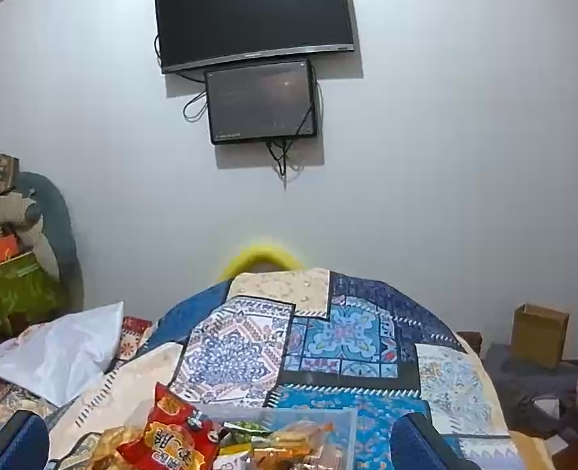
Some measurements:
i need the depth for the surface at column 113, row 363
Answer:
About 99.9cm.
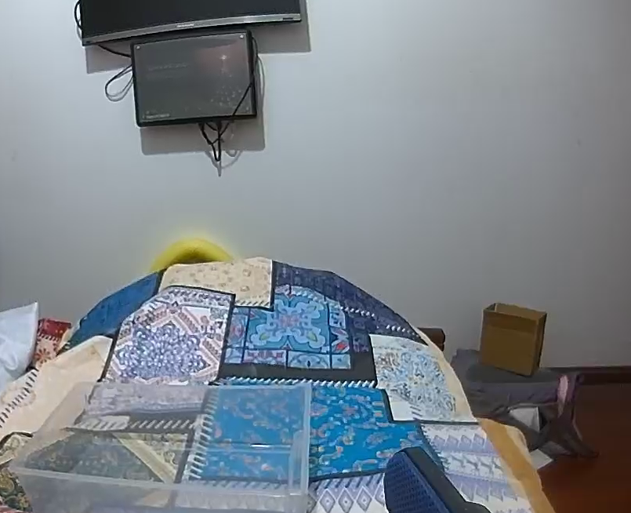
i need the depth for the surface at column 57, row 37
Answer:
About 143.5cm.
